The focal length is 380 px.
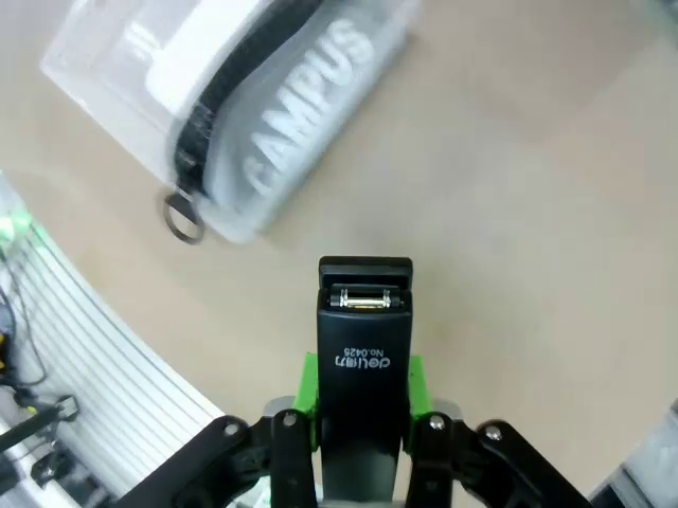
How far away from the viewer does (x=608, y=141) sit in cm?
26.9

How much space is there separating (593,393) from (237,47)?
0.42 metres

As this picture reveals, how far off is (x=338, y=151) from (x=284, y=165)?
2.02 inches

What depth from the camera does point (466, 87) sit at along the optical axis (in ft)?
0.93

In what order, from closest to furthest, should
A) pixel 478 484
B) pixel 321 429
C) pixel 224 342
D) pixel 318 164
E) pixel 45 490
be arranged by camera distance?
pixel 478 484 < pixel 321 429 < pixel 318 164 < pixel 224 342 < pixel 45 490

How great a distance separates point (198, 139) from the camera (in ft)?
0.71

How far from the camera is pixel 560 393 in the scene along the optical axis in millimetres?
306

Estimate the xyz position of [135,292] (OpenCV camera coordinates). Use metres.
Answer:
(-0.210, 0.032, 0.354)

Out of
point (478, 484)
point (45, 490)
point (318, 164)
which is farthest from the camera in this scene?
point (45, 490)

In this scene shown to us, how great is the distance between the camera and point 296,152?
0.932 feet

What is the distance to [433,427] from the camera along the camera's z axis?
10.7 centimetres

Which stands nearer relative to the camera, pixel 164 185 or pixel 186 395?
pixel 164 185

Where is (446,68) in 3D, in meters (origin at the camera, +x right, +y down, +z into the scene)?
(0.089, -0.162, 0.284)

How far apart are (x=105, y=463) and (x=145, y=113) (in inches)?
25.85

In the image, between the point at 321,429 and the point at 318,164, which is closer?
the point at 321,429

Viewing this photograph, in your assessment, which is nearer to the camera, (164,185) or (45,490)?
(164,185)

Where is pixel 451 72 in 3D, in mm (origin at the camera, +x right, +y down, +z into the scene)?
(94, -158, 284)

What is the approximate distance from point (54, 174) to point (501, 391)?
0.54 metres

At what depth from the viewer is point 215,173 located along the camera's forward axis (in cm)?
23.4

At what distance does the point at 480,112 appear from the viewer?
0.28 m

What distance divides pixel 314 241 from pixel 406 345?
20.9cm

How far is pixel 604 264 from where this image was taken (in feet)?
0.94

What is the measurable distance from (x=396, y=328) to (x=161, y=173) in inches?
11.94
